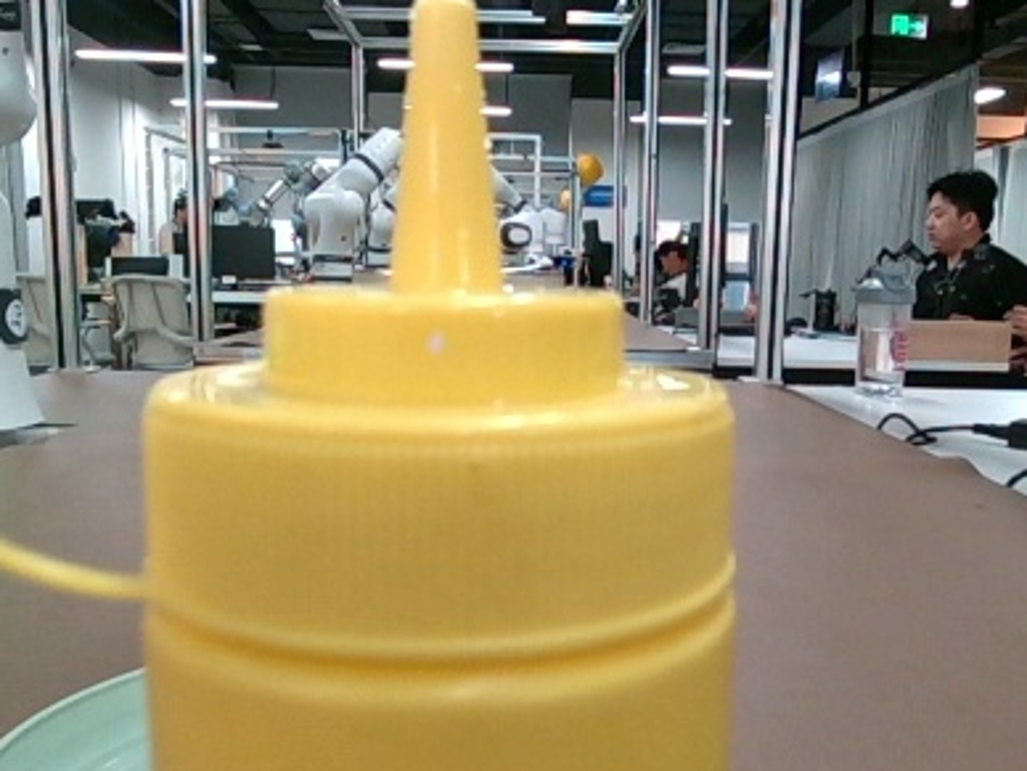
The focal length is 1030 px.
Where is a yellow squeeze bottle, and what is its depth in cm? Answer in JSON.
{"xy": [440, 531], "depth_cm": 8.5}
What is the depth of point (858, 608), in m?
0.563
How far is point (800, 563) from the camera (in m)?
0.652
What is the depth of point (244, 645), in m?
0.091
